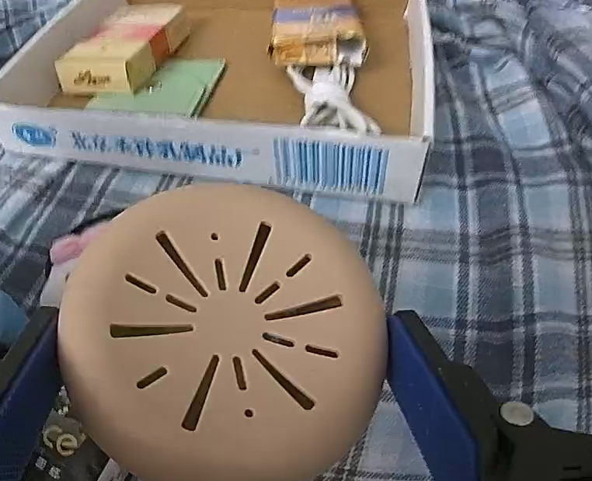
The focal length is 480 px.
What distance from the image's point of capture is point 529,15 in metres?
0.260

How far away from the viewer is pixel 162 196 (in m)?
0.117

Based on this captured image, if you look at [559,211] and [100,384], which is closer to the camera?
[100,384]

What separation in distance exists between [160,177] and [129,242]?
5.31 inches

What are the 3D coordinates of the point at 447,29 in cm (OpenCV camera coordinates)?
(11.2, -14.5, 30.4)

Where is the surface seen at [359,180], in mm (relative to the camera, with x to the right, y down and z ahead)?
(28, -26, 208)

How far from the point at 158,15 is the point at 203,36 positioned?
0.122ft

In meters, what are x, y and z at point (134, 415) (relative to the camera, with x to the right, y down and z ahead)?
(-0.032, 0.037, 0.090)

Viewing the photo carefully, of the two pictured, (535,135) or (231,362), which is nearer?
(231,362)

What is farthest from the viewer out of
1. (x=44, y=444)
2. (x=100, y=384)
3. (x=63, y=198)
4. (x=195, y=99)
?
(x=195, y=99)

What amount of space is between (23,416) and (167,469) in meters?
0.031

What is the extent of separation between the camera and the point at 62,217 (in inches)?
8.73

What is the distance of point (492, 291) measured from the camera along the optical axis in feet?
0.612

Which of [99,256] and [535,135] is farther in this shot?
[535,135]

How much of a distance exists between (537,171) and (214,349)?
7.57 inches

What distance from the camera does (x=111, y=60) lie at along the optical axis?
0.252 metres

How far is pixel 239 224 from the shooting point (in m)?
0.116

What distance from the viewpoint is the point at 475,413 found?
0.080 metres

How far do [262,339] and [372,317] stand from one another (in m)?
0.027

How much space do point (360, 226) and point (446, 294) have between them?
50 mm

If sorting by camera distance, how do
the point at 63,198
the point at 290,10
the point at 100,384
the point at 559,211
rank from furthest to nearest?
the point at 290,10, the point at 63,198, the point at 559,211, the point at 100,384

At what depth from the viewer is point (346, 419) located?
3.95 inches

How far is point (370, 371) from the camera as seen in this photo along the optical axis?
107 mm
